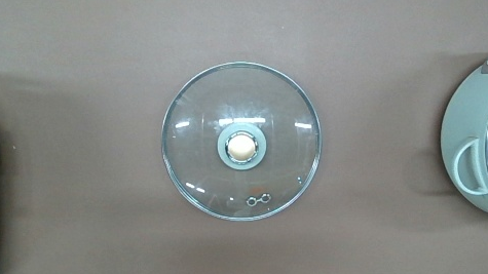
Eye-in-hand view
Question: Tell me if the lid at pixel [242, 133] would slide into a 0.6 m opening without touching the sides. Format: JSON
Answer: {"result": true}

